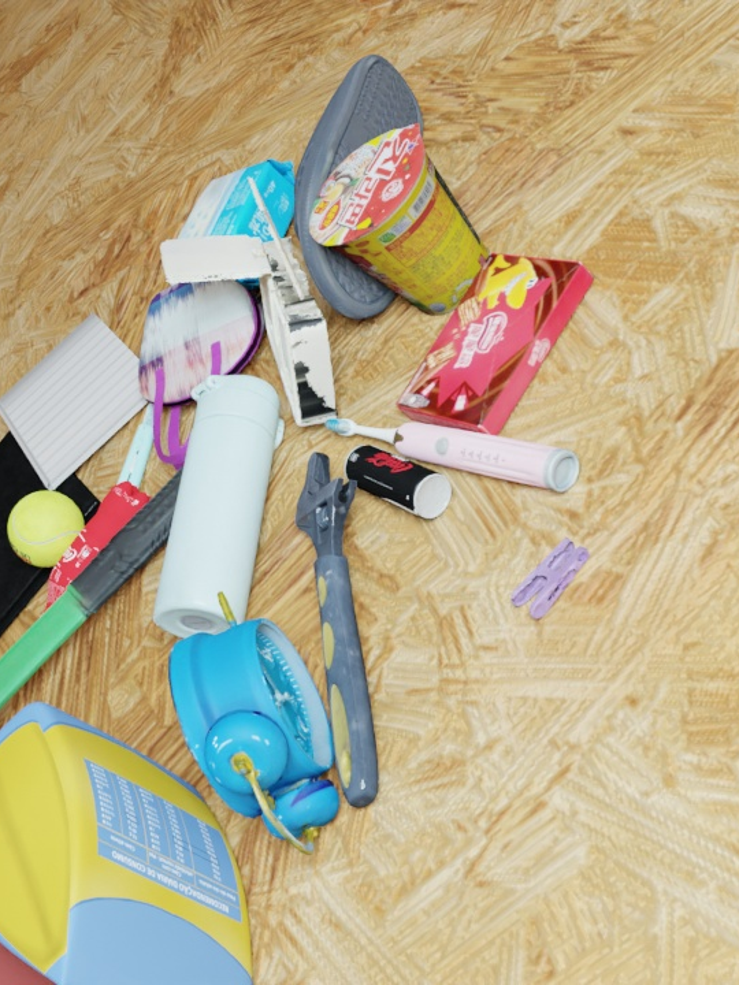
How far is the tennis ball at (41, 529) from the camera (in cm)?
107.2
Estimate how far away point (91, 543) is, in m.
1.022
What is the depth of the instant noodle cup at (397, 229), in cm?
91.3
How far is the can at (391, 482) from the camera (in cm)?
84.6
